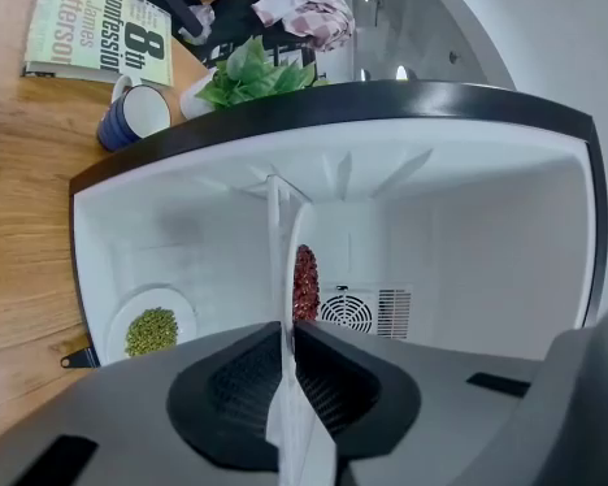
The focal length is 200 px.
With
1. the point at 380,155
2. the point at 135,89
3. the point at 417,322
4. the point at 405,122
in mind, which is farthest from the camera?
the point at 417,322

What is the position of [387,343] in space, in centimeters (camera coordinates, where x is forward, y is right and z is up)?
(7.8, 3.6, -4.3)

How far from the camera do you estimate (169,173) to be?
96 millimetres

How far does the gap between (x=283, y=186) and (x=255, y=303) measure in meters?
0.243

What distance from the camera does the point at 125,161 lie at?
98 mm

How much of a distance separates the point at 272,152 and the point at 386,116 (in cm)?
5.4

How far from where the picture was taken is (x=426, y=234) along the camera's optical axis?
254 mm

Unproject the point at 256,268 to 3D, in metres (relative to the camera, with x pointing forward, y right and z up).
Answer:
(0.312, -0.076, -0.042)

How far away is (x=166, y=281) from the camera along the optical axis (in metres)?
0.252

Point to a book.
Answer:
[92,24]

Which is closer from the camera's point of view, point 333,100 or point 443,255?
point 333,100

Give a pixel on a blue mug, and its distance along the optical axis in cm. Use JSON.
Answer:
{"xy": [140, 113], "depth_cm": 16.0}

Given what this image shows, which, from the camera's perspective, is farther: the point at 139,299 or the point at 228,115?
the point at 139,299

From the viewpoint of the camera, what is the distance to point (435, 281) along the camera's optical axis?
0.254 metres

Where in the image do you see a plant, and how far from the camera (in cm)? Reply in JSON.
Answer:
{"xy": [250, 82], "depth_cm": 27.7}

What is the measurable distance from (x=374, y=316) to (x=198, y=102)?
47.8 cm

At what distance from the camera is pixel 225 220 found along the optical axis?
30.8 centimetres

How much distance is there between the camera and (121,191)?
11.2cm

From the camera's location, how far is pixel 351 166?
109 millimetres
